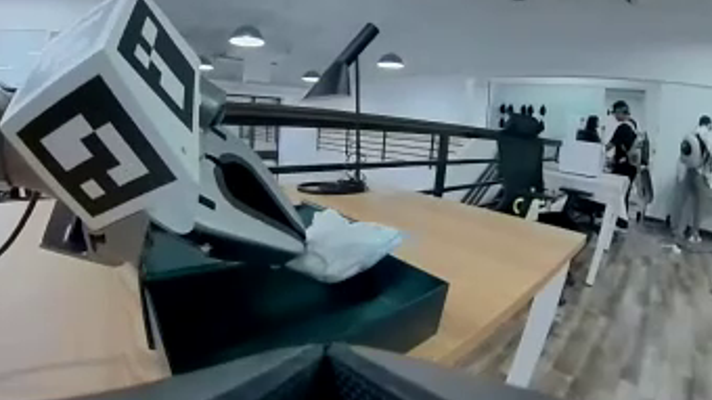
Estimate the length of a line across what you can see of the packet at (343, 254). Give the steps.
True size: about 5.0 cm
Endpoints: (335, 281), (354, 221)
Apparent size = sqrt((354 - 335)^2 + (281 - 221)^2) = 63 px
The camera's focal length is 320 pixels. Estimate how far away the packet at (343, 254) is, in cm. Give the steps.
Distance from the camera = focal length * true size / apparent size = 320 * 5.0 / 63 = 25.4 cm
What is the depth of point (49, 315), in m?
0.272
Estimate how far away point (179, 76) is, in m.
0.146
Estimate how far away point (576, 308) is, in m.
1.655
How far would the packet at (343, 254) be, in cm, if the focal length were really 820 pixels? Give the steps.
Distance from the camera = focal length * true size / apparent size = 820 * 5.0 / 63 = 65.1 cm
